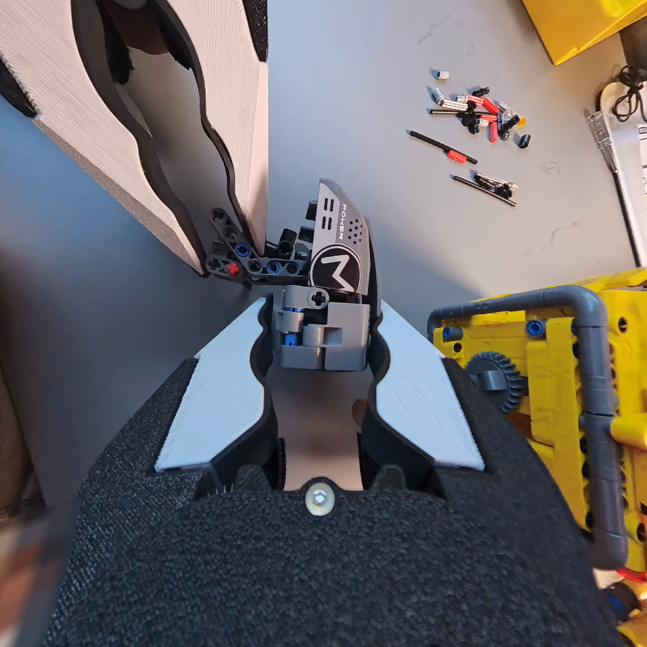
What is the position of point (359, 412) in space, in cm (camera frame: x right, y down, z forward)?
(2.5, 6.2, 18.9)

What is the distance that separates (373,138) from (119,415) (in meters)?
0.25

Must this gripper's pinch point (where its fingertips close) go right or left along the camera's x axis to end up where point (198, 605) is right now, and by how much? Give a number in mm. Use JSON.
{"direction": "left", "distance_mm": 18}

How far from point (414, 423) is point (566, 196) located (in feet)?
1.03

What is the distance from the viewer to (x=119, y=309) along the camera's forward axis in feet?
0.51

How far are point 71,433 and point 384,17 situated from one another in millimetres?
358

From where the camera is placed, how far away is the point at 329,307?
0.10 m

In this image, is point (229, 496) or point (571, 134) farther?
point (571, 134)

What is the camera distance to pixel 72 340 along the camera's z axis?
148mm

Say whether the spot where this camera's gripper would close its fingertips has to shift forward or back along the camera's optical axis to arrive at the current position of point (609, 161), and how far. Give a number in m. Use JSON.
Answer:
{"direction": "forward", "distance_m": 0.122}

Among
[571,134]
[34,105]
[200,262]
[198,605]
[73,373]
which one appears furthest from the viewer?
[571,134]

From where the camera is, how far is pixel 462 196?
0.737ft

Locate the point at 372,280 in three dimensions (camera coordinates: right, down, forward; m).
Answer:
(0.020, -0.017, 0.110)

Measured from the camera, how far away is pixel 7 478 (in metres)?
0.13

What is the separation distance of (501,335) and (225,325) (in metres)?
0.15

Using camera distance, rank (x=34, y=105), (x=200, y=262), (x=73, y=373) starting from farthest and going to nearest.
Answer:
(x=73, y=373), (x=200, y=262), (x=34, y=105)

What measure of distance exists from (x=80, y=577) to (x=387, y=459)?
0.209ft

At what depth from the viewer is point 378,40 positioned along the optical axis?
0.692 feet

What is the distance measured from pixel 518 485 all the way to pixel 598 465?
0.06 m

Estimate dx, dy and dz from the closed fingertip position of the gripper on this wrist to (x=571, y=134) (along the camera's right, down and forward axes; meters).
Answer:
(0.241, -0.169, 0.111)

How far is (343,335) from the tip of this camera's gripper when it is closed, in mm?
60

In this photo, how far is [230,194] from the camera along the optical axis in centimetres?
10.2

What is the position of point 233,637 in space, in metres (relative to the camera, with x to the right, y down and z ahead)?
(-0.012, 0.043, 0.037)

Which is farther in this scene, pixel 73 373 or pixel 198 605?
pixel 73 373

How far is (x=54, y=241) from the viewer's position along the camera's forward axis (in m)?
0.15

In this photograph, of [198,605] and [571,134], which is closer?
[198,605]

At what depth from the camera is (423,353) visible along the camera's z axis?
94 mm
